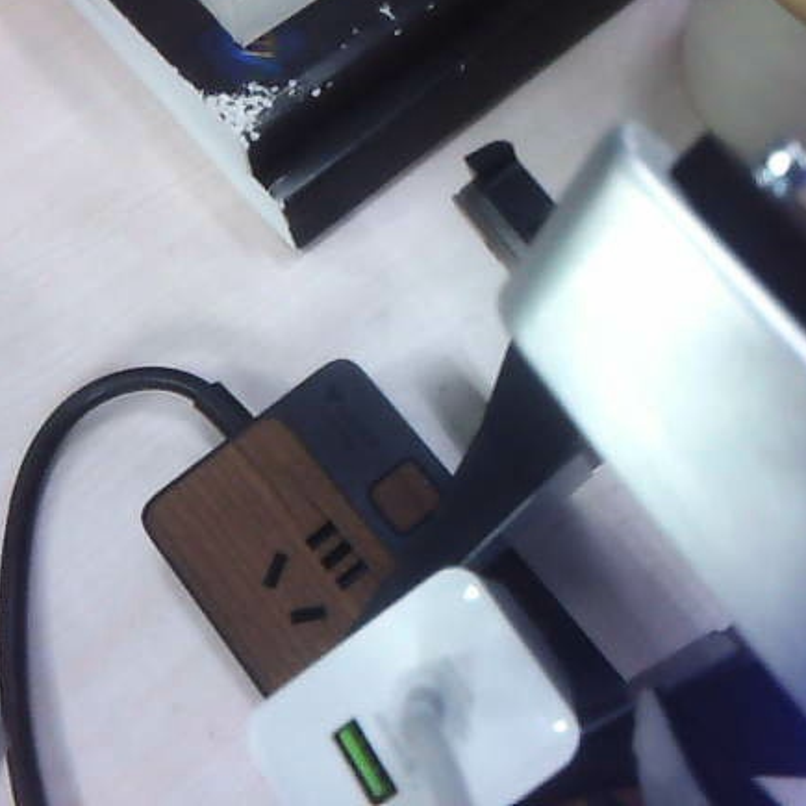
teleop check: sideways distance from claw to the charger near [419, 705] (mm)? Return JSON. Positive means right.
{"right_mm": 13}
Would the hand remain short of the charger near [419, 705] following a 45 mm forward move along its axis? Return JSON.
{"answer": false}
